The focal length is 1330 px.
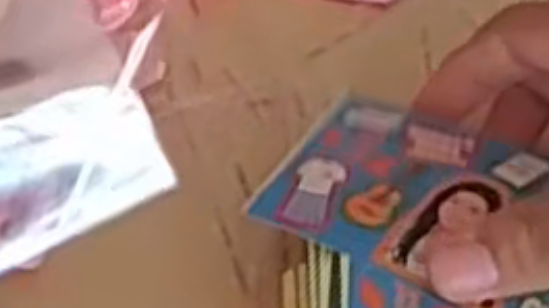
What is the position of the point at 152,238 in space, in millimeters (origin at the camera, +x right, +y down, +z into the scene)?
(-33, 23, 361)

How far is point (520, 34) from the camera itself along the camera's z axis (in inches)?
13.42

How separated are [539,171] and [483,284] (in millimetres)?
45

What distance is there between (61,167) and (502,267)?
0.110m

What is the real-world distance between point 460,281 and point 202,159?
0.094 metres

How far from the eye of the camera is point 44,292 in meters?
0.346

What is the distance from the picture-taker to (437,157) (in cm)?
35.1

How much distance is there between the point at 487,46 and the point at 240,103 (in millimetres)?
78

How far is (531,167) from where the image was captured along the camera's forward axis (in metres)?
0.346

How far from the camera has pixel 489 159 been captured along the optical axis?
350 mm

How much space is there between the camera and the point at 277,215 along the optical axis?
335mm

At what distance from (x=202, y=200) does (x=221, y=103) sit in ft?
0.112

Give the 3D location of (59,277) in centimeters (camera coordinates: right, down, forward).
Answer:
(-5.7, 3.3, 35.0)

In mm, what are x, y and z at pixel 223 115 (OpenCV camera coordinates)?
(-15, -11, 386)

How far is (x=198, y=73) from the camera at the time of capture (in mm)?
399

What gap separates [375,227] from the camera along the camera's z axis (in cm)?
33.1

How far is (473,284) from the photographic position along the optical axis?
1.026 feet
